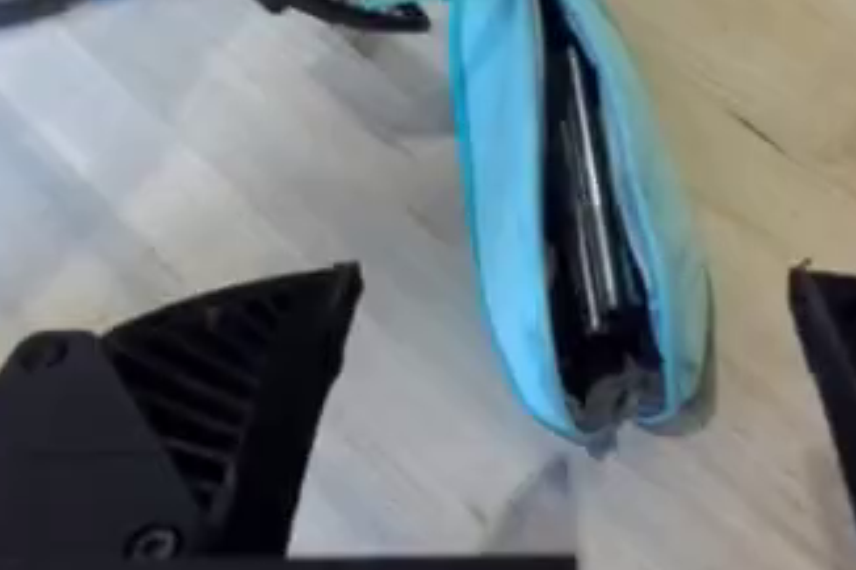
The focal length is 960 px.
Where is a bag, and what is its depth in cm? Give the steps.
Pixel: (573, 109)
Edge pixels: (469, 212), (657, 138)
Size in pixels = √((657 − 469)² + (212 − 138)²) = 202 px
Actual size ≈ 7.9 cm
Distance from the camera = focal length × actual size ÷ size in pixels = 960 × 7.9 ÷ 202 = 37.5 cm
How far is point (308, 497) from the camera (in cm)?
40.7
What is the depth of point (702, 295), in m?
0.382
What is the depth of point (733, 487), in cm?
39.3
